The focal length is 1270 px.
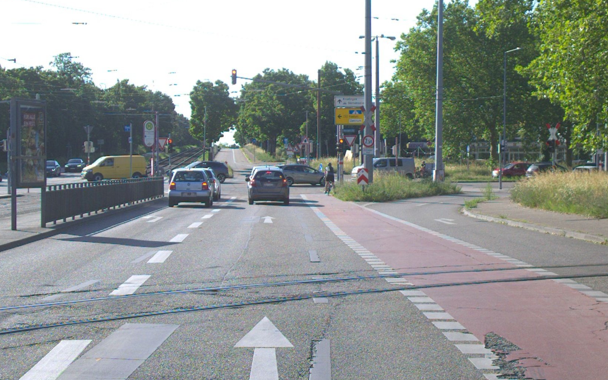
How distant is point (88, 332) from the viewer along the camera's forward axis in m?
11.3

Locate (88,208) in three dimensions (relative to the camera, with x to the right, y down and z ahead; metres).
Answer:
(-5.71, 0.50, 33.66)

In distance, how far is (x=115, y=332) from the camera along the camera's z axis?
11298 millimetres

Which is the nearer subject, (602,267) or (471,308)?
(471,308)

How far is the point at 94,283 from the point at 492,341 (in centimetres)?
658

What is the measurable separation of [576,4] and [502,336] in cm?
2670

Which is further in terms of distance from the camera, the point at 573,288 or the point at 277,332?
the point at 573,288

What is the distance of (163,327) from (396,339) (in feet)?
7.08

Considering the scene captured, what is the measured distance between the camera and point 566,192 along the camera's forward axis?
40835 millimetres

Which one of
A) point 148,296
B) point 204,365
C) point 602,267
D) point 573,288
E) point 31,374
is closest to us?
point 31,374

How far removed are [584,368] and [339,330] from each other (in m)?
2.59

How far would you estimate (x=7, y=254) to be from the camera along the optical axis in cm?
2137

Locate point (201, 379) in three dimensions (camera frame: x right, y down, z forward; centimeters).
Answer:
(-71, 131, 888)

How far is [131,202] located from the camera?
4311cm

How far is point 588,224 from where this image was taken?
99.5 feet

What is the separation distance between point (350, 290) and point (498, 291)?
1747 millimetres

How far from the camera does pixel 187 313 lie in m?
12.5

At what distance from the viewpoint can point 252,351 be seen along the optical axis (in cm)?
1021

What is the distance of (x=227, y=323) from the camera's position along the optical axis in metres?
11.9

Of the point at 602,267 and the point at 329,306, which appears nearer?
the point at 329,306

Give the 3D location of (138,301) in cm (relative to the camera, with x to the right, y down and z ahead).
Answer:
(-179, 119, 1373)

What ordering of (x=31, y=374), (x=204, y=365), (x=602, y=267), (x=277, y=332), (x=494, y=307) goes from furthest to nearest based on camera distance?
(x=602, y=267)
(x=494, y=307)
(x=277, y=332)
(x=204, y=365)
(x=31, y=374)

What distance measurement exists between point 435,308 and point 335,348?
3141mm
